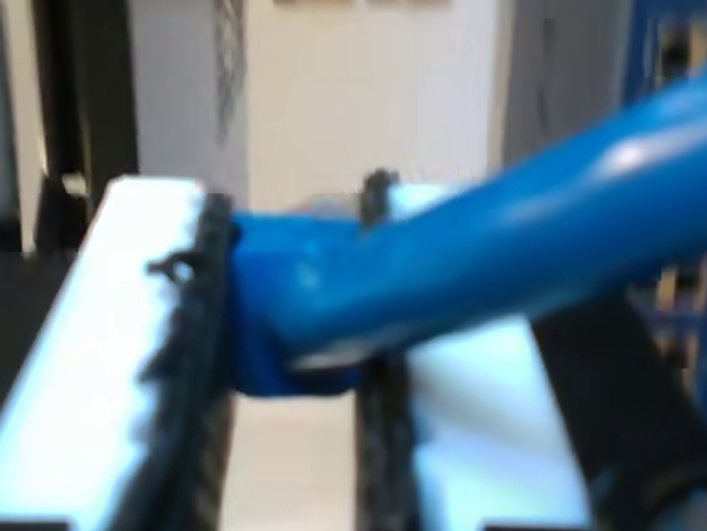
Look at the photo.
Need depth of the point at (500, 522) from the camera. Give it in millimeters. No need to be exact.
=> 67 mm
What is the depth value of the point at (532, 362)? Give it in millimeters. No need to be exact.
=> 83 mm
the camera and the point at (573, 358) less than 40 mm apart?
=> no
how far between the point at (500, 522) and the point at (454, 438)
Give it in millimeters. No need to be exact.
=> 9 mm
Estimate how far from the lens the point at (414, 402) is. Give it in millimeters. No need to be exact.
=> 79 mm
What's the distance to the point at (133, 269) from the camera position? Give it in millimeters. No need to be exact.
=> 92 mm
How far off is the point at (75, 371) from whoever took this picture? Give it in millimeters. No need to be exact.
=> 79 mm
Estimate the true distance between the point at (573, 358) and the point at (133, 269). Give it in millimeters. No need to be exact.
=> 36 mm
